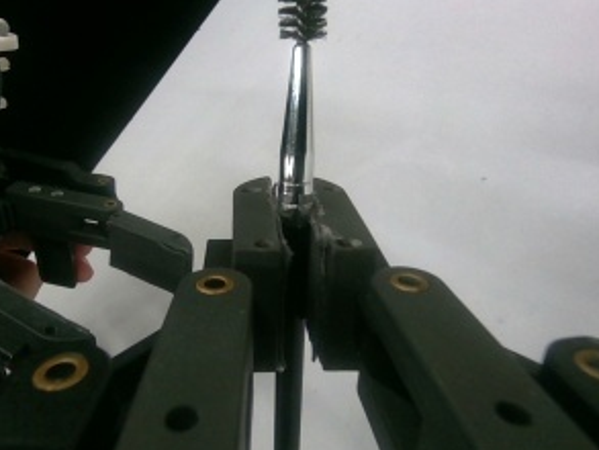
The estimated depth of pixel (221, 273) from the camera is 7.8 centimeters.
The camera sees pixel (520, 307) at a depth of 16.5 centimeters.
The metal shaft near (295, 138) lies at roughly 10.3 centimeters from the camera.
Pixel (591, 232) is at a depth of 16.6 centimeters.
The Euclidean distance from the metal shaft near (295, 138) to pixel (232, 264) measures 3.4 centimeters.
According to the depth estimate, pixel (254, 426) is 19.6 centimeters from the camera.
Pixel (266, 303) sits 8.3 centimeters from the camera.
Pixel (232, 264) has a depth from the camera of 8.9 centimeters.
